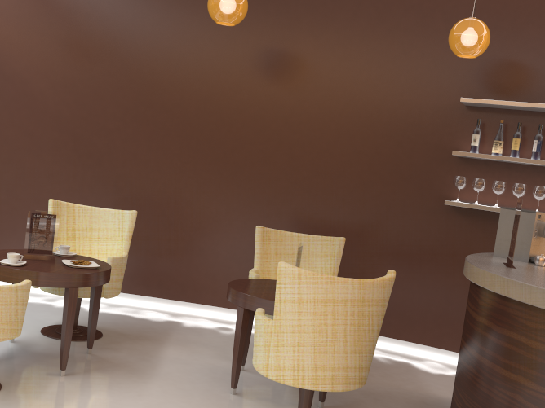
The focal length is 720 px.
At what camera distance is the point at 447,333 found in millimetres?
6366

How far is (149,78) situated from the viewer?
684cm

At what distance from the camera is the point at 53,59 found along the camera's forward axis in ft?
22.4

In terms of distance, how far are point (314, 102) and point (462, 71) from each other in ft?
4.34

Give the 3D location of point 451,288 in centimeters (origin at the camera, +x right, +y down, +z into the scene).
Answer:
(157, 74, 635)

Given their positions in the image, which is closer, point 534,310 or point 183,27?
point 534,310

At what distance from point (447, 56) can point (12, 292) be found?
13.8 feet

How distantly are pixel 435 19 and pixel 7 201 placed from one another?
4.30 meters

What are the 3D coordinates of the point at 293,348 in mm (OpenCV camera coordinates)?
(111, 775, 3863)

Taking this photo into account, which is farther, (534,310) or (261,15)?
(261,15)

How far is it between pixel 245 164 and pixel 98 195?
4.75 feet

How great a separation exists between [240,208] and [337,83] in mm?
1467

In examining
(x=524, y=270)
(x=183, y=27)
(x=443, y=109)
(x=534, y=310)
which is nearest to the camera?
(x=534, y=310)

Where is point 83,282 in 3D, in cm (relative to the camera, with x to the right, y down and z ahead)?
(-121, 50, 459)

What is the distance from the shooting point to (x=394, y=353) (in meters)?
6.43

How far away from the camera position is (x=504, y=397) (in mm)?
3780

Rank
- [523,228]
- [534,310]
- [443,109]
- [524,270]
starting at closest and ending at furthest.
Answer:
[534,310], [524,270], [523,228], [443,109]

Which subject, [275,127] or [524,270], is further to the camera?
[275,127]

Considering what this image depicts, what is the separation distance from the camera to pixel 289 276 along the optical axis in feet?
12.5

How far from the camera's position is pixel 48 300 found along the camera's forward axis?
667cm

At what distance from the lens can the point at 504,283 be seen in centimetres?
381

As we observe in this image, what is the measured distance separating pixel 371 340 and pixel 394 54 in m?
3.33

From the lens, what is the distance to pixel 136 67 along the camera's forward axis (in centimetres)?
684
